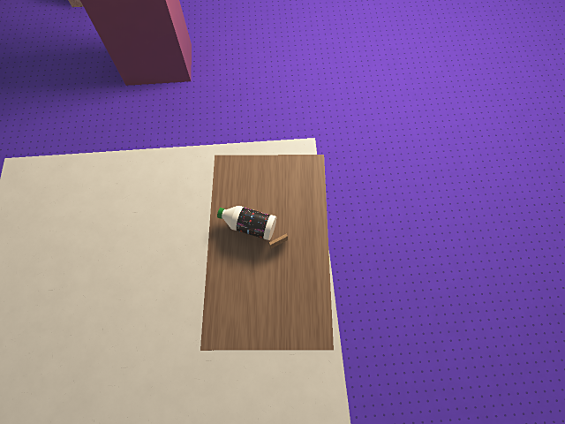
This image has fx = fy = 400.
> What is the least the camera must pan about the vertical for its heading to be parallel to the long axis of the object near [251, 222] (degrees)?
About 72°.
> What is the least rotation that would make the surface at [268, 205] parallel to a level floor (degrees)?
About 0°.
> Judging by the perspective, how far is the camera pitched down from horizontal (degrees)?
About 67°.
